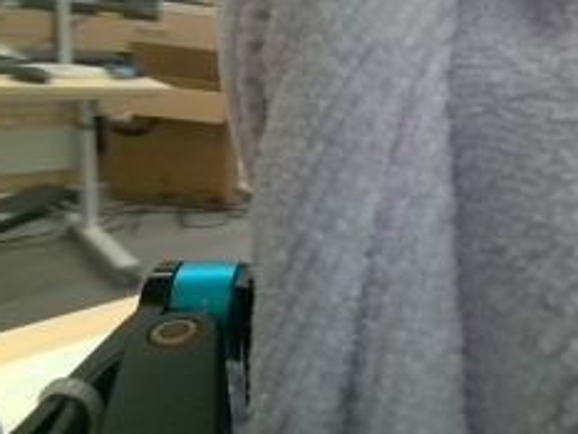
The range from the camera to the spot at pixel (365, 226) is 0.06 m.
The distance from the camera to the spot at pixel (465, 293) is 0.06 m.
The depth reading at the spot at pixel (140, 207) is 2.43 m.
